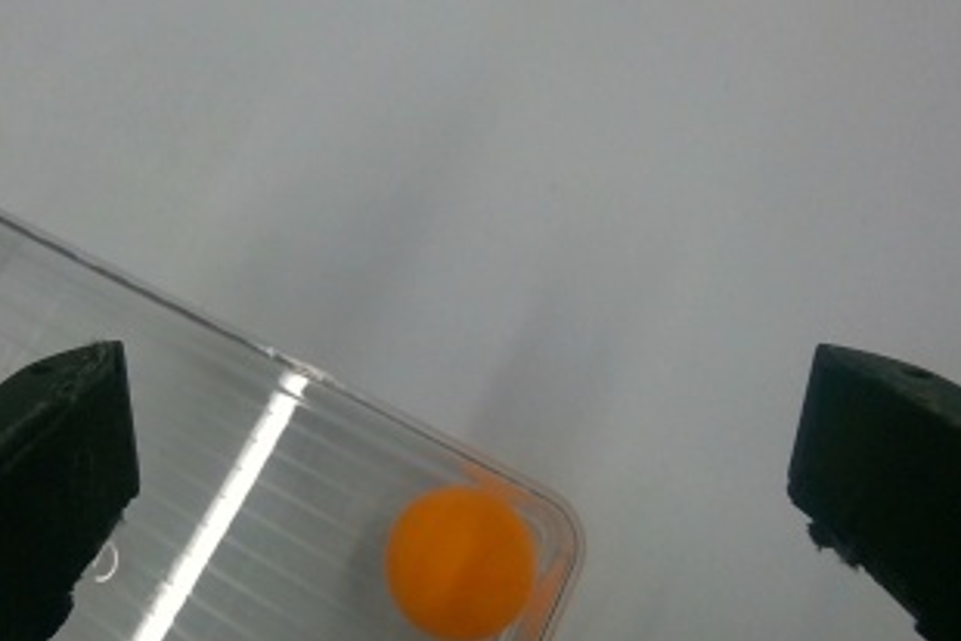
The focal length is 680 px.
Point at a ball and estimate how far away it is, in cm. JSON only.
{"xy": [460, 562], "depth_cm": 17.0}
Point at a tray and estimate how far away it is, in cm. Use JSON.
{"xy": [212, 416], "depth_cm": 23.5}
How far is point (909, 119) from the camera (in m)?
0.232
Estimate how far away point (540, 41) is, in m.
0.263
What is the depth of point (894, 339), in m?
0.211
